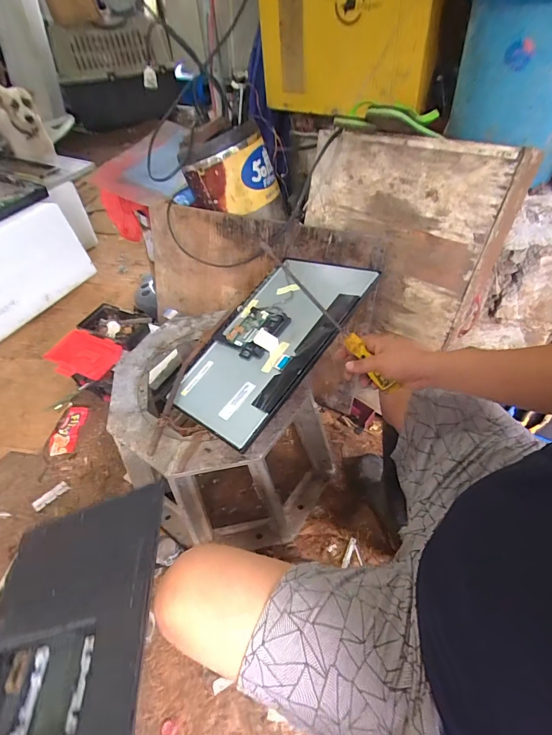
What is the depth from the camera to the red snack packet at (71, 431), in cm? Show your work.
Edges: (77, 406), (57, 456)
True size across the line of sight ≈ 16.4 cm
Size in the image = √((77 − 57)² + (456 − 406)²) = 54 px
Focal length ≈ 370 px
Distance = focal length × true size / size in the image = 370 × 16.4 / 54 = 112.4 cm
